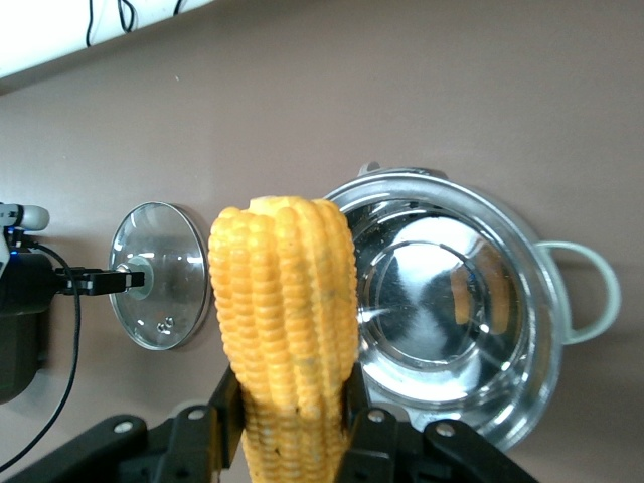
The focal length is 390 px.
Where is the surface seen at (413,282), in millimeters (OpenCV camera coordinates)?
(91, 40, 400)

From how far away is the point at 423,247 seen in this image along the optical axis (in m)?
0.389

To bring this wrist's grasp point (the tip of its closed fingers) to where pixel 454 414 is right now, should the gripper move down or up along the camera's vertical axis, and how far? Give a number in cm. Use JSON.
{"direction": "down", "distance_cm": 8.3}

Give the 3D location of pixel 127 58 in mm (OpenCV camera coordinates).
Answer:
(-345, -323, 675)

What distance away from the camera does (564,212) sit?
36.7 cm

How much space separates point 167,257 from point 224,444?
1.774 ft

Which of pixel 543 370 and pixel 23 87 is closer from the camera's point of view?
pixel 543 370

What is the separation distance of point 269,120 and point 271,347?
0.455 meters

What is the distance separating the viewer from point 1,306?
0.424 metres

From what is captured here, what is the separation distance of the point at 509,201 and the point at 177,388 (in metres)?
0.563

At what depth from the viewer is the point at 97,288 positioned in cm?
50.0

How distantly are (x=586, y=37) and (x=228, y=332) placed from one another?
417mm

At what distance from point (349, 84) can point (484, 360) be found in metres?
0.343

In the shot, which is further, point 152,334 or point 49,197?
point 49,197

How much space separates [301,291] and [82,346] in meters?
0.813

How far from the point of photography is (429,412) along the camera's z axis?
348 millimetres

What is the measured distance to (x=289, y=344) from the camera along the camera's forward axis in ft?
0.419

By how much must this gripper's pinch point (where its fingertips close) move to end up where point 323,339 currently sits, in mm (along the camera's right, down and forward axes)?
(10, -27, -33)

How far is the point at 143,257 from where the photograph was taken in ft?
2.111

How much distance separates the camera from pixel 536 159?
37.7cm

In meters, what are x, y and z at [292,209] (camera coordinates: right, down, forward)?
(-0.011, -0.011, 0.127)

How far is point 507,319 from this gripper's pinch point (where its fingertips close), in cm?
25.0

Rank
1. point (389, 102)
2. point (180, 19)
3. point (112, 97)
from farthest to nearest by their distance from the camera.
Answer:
point (112, 97) > point (180, 19) > point (389, 102)

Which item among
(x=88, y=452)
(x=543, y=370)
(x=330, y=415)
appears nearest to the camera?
(x=88, y=452)

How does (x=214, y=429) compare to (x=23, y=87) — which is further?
(x=23, y=87)

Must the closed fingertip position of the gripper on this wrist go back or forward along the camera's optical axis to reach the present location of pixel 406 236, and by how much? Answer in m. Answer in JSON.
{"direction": "forward", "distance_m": 0.225}

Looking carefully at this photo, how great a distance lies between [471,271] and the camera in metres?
0.370
